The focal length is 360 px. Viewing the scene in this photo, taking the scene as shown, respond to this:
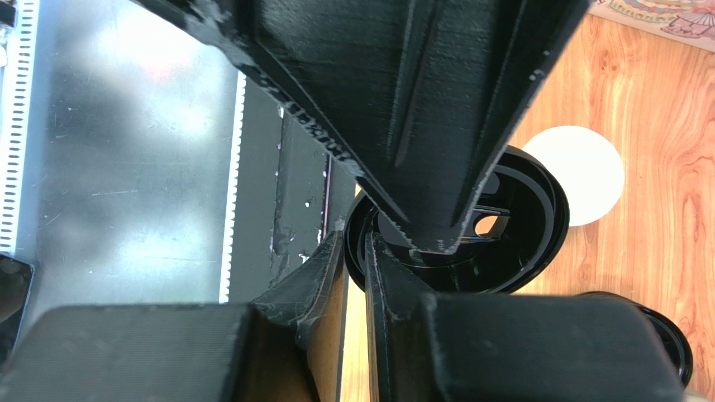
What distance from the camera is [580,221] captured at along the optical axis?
31.1cm

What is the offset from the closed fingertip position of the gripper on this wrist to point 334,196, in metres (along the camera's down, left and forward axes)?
(-0.021, 0.023, 0.304)

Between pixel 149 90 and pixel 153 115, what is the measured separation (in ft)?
0.12

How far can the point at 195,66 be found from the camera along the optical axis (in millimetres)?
487

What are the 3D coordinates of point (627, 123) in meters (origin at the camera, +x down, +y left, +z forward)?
(-0.084, -0.300, 0.390)

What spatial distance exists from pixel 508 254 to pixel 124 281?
1.701 ft

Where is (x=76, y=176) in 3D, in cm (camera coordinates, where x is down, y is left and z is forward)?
(-3.4, 40.2, 51.8)

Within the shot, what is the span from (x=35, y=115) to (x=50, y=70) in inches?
2.82

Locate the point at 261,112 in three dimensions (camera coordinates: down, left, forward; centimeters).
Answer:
(-11.3, 11.8, 46.4)

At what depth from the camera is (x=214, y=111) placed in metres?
0.48

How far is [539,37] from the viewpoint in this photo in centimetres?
6.5

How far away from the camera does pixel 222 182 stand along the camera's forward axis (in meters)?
0.47

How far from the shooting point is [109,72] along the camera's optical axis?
51.3cm

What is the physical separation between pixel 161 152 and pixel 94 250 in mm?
173

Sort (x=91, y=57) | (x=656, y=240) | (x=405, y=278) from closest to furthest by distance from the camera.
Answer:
1. (x=405, y=278)
2. (x=656, y=240)
3. (x=91, y=57)

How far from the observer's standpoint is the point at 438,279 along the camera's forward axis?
16.3 centimetres

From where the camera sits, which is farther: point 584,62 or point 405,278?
point 584,62

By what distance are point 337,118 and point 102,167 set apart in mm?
556

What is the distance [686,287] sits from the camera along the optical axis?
373 mm

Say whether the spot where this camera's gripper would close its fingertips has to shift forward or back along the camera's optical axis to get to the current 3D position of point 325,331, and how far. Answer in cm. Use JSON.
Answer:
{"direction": "back", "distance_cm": 6.8}

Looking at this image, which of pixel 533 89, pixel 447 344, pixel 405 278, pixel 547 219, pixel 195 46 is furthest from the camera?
pixel 195 46

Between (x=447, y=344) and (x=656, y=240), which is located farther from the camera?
(x=656, y=240)

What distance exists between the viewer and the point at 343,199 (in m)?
0.45

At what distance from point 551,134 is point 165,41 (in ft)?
1.64

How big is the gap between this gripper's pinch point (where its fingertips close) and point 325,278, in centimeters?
5.6

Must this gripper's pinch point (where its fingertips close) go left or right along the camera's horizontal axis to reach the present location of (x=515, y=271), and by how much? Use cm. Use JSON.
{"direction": "right", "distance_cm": 7.1}

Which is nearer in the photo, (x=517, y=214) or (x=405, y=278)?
(x=405, y=278)
